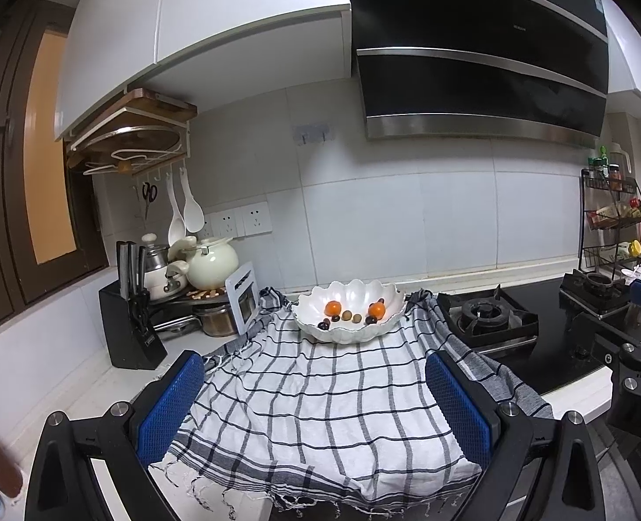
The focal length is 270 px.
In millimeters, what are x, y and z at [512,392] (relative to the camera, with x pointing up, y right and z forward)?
(-208, 316, 316)

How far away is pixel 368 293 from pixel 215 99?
2.352ft

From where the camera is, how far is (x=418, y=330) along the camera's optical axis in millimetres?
571

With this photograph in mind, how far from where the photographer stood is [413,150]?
2.253ft

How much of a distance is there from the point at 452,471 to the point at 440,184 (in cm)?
70.0

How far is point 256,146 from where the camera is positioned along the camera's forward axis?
2.373 ft

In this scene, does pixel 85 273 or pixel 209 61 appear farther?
pixel 85 273

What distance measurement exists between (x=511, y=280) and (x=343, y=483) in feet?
2.62

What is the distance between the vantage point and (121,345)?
1.738ft

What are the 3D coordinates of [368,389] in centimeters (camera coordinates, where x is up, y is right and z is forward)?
(-22.8, 8.7, 43.5)

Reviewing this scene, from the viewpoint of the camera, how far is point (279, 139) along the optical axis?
71.4 cm

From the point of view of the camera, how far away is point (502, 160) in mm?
657

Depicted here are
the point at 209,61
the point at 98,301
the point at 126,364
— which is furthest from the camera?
the point at 98,301

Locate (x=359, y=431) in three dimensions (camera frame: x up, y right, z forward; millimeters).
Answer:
(-256, 60, 345)

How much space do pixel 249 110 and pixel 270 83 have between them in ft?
0.38

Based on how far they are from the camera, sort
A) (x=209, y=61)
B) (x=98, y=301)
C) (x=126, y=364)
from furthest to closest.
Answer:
(x=98, y=301), (x=126, y=364), (x=209, y=61)

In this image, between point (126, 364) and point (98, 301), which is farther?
point (98, 301)

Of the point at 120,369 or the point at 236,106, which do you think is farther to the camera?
the point at 236,106

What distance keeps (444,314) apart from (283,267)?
1.590ft

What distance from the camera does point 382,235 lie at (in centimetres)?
76.5

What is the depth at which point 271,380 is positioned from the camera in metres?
0.50

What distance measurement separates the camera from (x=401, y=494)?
253 mm

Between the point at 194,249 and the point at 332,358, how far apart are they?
1.454ft
